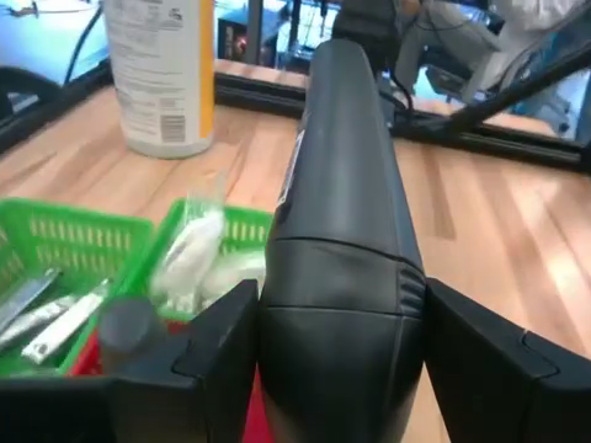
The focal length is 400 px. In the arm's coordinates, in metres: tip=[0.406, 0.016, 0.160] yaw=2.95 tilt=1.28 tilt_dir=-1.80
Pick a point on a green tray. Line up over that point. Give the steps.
Green tray: at (30, 235)
Spot straight below the gripper: (344, 294)
Gap right in the image ≈ -0.205 m
Gap up in the image ≈ 0.156 m
Image right, in the arm's axes = (cos(yaw), sin(yaw)) = (cos(2.95), sin(2.95)) = (-0.982, 0.190)
Image up, in the arm's axes = (-sin(yaw), cos(yaw)) = (-0.190, -0.982)
Move = gap right * image right + gap up * image up = -0.205 * (-0.982, 0.190) + 0.156 * (-0.190, -0.982) = (0.172, -0.192) m
Target = tip + move = (0.406, 0.016) + (0.172, -0.192) = (0.578, -0.176) m
Distance to move = sqrt(0.172^2 + (-0.192)^2) = 0.258 m
Lined up to begin with (within 0.02 m)? 0.258 >= 0.02, so no
